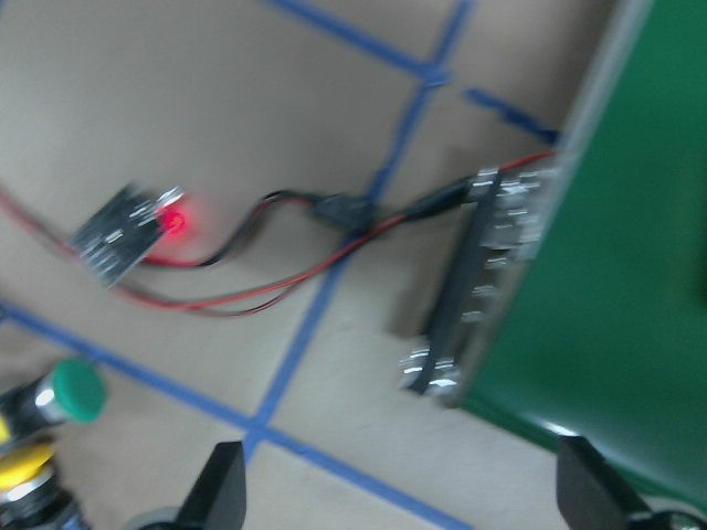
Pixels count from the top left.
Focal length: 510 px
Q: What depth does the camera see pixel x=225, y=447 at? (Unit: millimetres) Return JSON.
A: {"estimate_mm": 140}
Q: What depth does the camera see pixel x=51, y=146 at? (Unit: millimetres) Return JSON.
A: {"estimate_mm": 297}
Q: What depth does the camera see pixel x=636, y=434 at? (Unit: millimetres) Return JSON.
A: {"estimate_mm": 243}
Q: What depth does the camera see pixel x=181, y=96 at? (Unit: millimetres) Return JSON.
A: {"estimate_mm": 297}
